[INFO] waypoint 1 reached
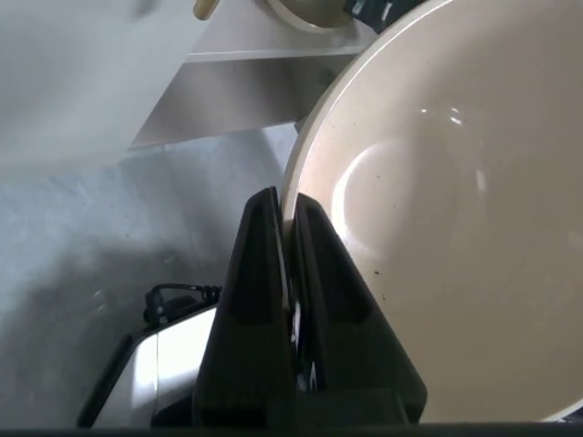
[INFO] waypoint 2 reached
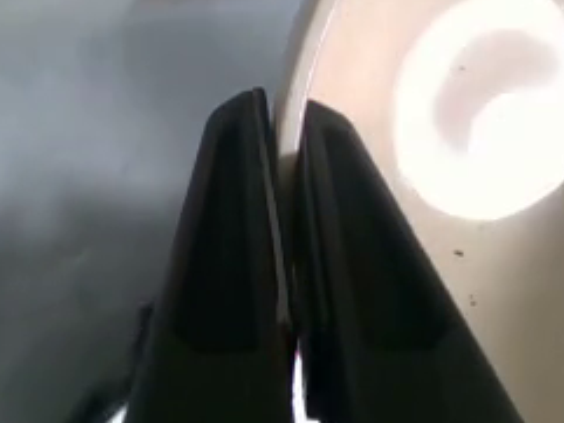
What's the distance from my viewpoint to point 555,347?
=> 0.172 m
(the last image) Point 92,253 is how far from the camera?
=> 0.699 m
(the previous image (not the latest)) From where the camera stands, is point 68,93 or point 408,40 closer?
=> Point 408,40
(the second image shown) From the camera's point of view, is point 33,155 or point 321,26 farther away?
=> Point 33,155
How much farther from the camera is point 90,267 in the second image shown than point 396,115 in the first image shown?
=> 0.551 m
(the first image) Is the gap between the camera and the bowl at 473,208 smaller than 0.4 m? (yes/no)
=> Yes
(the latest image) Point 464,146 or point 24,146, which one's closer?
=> Point 464,146
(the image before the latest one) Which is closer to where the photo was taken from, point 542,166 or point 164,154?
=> Point 542,166
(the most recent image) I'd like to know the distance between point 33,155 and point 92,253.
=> 0.106 m
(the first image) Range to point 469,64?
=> 0.140 m
